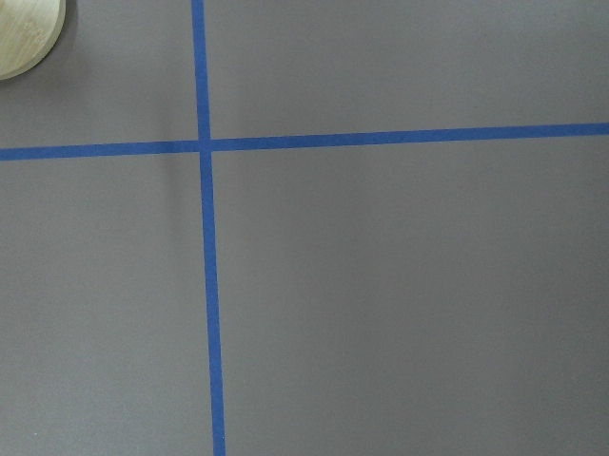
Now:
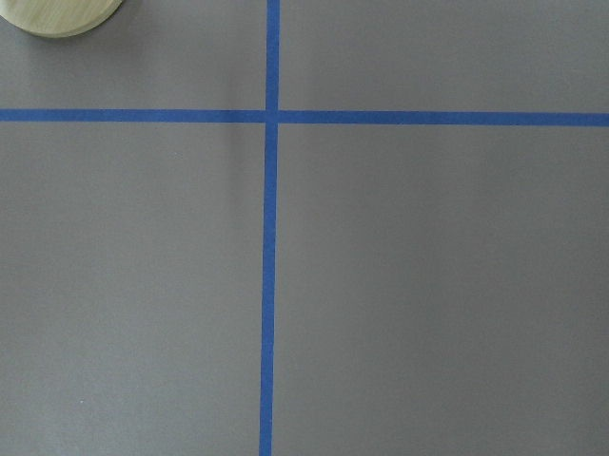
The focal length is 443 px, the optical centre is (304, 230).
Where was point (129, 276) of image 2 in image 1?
[76, 307]
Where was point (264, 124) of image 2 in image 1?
[198, 153]
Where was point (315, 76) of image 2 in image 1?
[243, 106]
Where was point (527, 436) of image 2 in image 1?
[464, 428]
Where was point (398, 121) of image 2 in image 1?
[323, 143]
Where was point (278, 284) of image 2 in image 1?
[221, 303]
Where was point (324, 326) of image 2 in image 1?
[267, 340]
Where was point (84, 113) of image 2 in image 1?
[23, 152]
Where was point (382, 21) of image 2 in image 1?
[302, 52]
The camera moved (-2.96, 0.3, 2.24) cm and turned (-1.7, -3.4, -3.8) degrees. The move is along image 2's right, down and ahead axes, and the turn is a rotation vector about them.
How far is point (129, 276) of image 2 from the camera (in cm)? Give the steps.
Match in image 1: (76, 307)
Lens distortion: small
Corrected for the turn = (76, 307) rotated by (1.7, 3.4, 3.8) degrees = (105, 278)
Shift in x = 105 − 129 = -24 px
Pixels from centre = 105 − 304 = -199 px
Depth = (focal length × move right − pixels from centre × move ahead) / shift = (443 × (-2.96) − (-199) × 2.24) / (-24) = (-1311.28 − (-445.76)) / (-24) = -865.52 / (-24) = 36.1 cm
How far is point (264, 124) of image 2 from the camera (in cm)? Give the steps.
Match in image 1: (198, 153)
Lens distortion: small
Corrected for the turn = (198, 153) rotated by (1.7, 3.4, 3.8) degrees = (231, 134)
Shift in x = 231 − 264 = -33 px
Pixels from centre = 231 − 304 = -73 px
Depth = (focal length × move right − pixels from centre × move ahead) / shift = (443 × (-2.96) − (-73) × 2.24) / (-33) = (-1311.28 − (-163.52)) / (-33) = -1147.76 / (-33) = 34.8 cm
